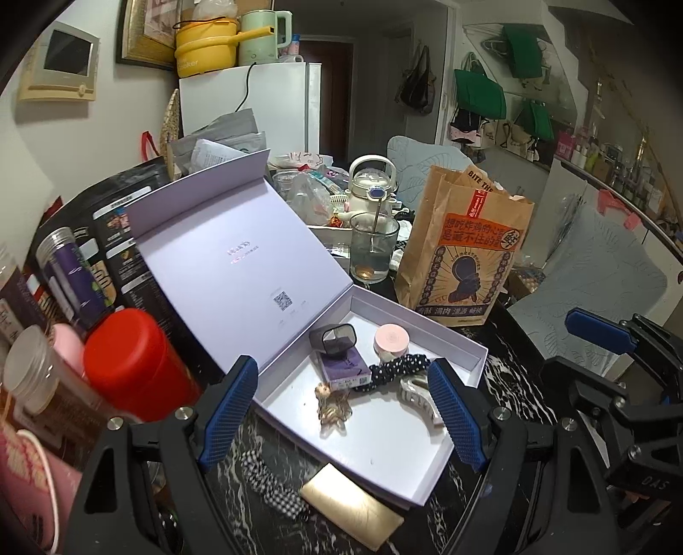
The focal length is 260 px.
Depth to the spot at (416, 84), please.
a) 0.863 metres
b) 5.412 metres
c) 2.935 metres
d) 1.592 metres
d
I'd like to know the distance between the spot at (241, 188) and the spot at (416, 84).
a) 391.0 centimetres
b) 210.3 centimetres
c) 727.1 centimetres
b
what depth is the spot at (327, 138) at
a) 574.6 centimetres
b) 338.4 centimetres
b
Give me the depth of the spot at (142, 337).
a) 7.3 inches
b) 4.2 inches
a
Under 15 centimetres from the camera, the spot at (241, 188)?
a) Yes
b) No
b
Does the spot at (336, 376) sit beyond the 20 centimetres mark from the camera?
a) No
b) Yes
b
